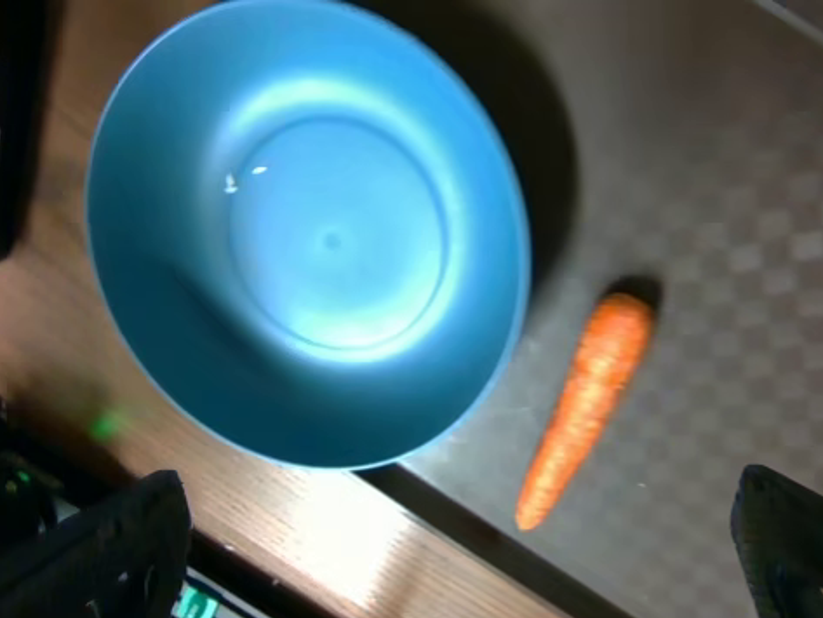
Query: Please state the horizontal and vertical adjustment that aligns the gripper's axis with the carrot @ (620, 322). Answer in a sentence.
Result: To center the carrot @ (620, 322) on the tool axis, the gripper moves 72 mm right and 33 mm down.
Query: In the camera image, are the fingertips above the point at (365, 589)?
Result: Yes.
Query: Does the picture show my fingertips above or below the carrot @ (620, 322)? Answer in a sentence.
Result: The fingertips appear below the carrot @ (620, 322) in the picture.
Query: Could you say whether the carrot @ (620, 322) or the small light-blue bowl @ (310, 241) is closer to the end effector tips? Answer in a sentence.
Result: Of the small light-blue bowl @ (310, 241) and the carrot @ (620, 322), the fingertips are closer to the carrot.
